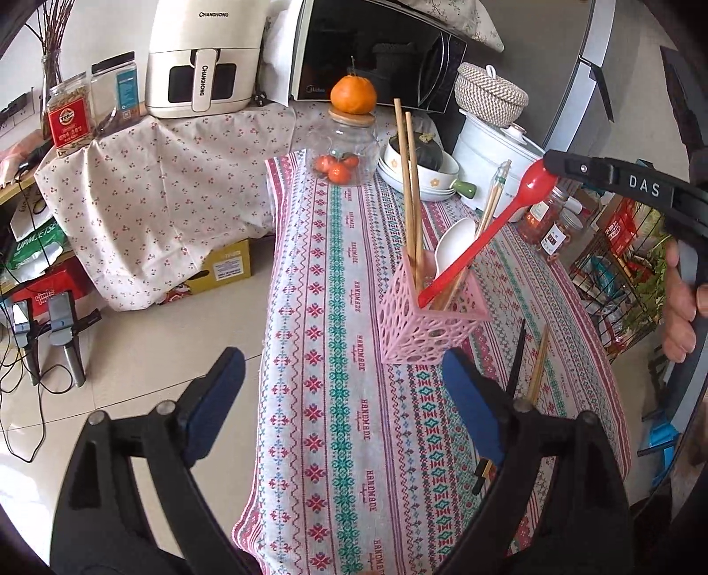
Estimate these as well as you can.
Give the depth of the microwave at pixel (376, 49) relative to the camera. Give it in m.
About 0.412 meters.
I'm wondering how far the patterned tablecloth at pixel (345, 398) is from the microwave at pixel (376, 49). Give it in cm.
About 61.7 centimeters, straight-line.
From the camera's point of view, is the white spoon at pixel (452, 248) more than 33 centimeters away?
No.
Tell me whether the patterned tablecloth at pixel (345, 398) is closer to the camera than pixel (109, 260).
Yes.
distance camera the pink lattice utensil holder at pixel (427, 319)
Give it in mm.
About 206 millimeters.
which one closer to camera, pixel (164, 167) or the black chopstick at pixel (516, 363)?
I'd say the black chopstick at pixel (516, 363).
